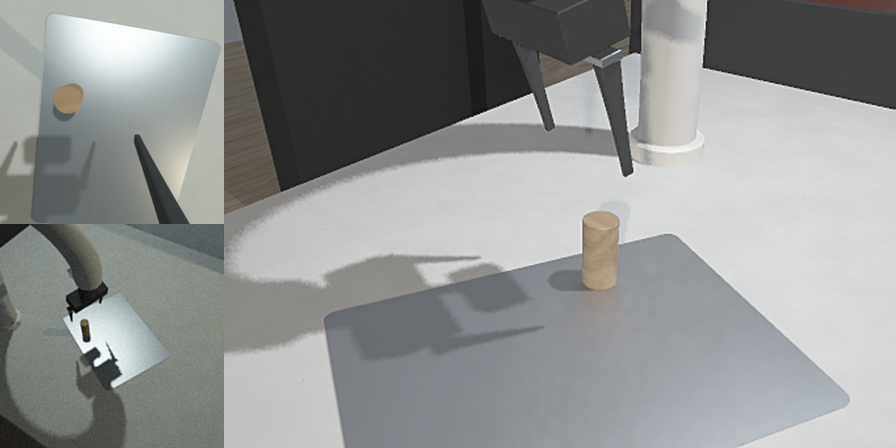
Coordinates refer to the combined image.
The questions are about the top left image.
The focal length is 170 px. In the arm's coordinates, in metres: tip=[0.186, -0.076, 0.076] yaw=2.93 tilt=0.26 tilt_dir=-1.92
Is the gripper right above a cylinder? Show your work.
Cylinder: at (68, 98)
Going straight down, the gripper lands at: (75, 105)
Offset right in the picture ≈ -0.002 m
Offset up in the picture ≈ 0.019 m
Picture right, in the arm's axes = (cos(yaw), sin(yaw)) = (cos(2.93), sin(2.93)) = (-0.978, 0.210)
Picture up, in the arm's axes = (-sin(yaw), cos(yaw)) = (-0.210, -0.978)
Move = offset right × picture right + offset up × picture up = -0.002 × (-0.978, 0.210) + 0.019 × (-0.210, -0.978) = (-0.002, -0.019) m
New position = tip + move = (0.186, -0.076) + (-0.002, -0.019) = (0.184, -0.095) m
Length of the move = √((-0.002)² + (-0.019)²) = 0.019 m
Lined up (within 0.02 m)? 0.019 < 0.02, so yes
